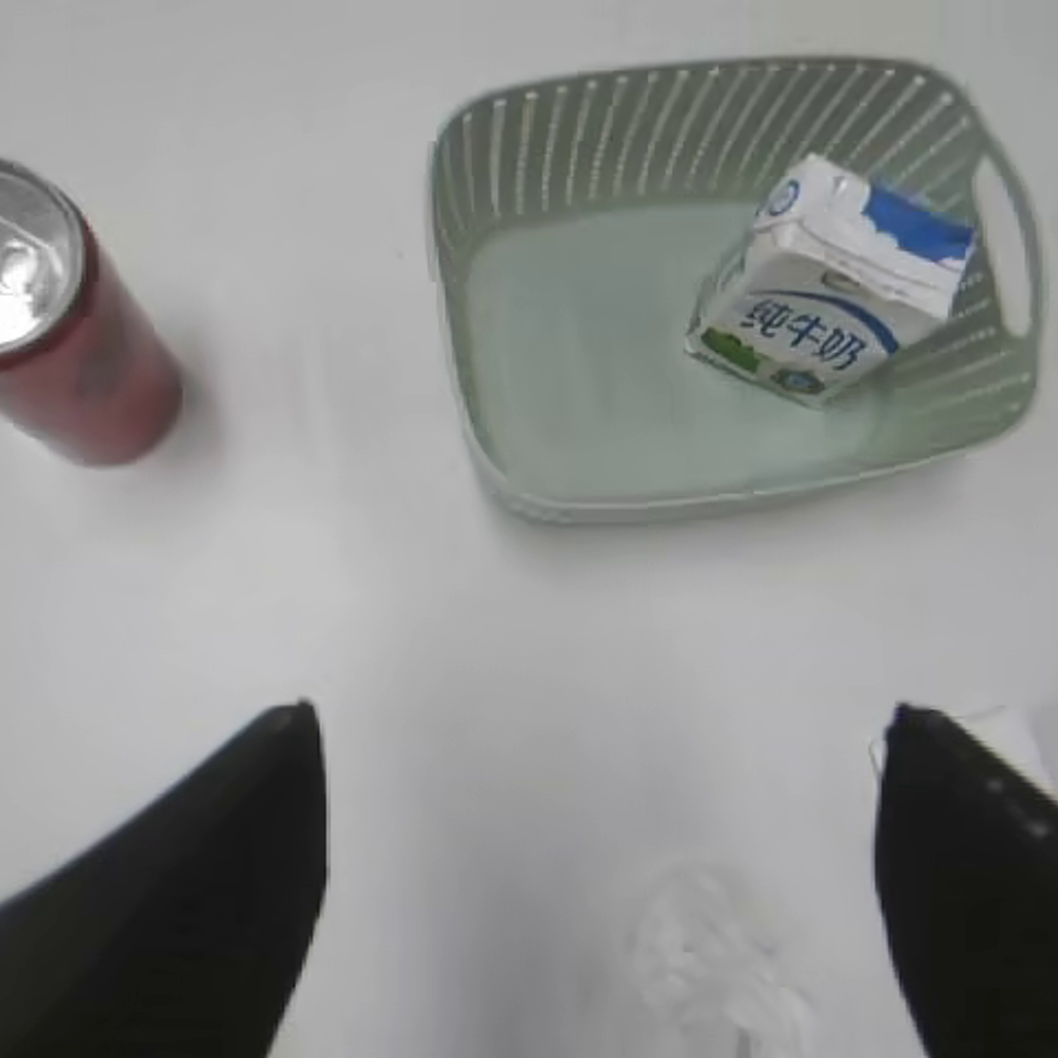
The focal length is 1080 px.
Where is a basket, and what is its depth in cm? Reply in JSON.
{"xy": [556, 422], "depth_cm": 44.6}
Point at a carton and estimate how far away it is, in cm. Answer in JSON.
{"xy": [827, 283], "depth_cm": 35.9}
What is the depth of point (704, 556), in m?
0.444
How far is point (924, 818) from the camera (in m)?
0.104
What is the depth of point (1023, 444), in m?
0.471
